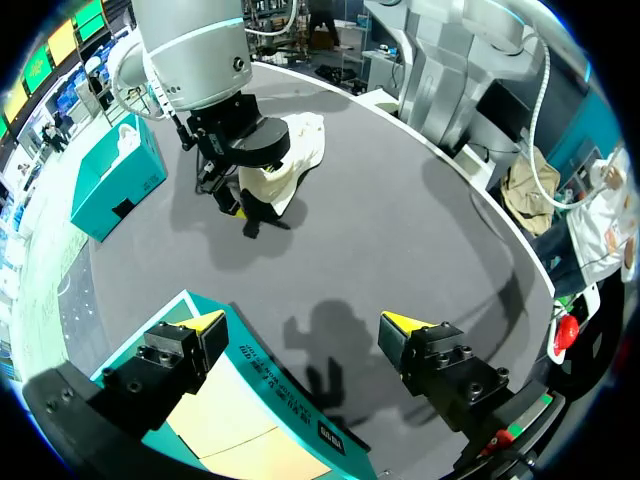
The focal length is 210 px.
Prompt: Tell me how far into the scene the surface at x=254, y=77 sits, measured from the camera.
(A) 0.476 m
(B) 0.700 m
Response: B

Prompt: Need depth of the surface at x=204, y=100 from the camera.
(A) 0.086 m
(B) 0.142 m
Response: B

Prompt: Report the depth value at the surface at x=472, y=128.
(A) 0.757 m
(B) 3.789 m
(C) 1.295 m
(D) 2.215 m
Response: A

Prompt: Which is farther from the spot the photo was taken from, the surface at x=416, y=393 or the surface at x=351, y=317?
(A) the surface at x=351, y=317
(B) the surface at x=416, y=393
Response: A

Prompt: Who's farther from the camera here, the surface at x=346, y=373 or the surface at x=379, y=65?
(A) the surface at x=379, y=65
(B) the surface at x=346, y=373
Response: A

